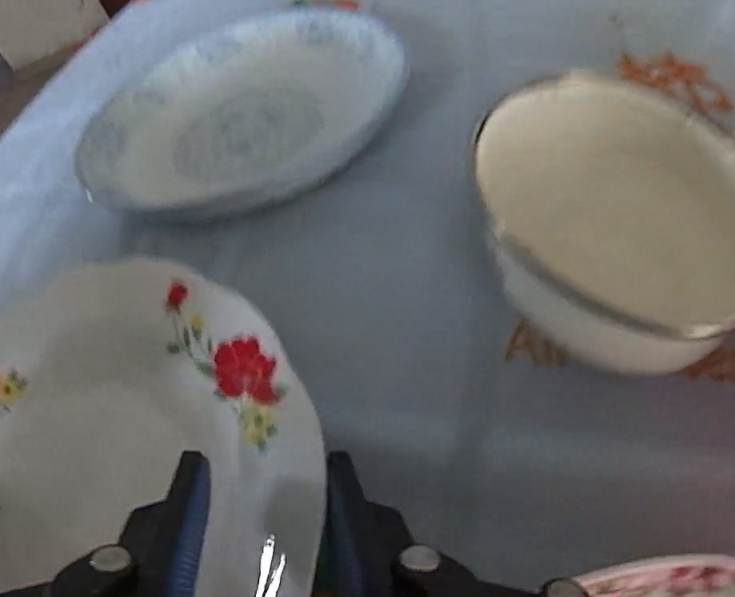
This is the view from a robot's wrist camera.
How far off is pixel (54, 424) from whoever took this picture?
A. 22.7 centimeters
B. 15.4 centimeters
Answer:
B. 15.4 centimeters
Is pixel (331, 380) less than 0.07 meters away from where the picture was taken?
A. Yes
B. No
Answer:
B. No
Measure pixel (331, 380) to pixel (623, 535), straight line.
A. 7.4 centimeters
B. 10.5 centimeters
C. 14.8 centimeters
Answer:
B. 10.5 centimeters
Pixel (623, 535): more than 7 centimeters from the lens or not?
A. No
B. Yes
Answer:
B. Yes
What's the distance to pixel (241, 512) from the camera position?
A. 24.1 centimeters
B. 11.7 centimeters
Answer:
B. 11.7 centimeters
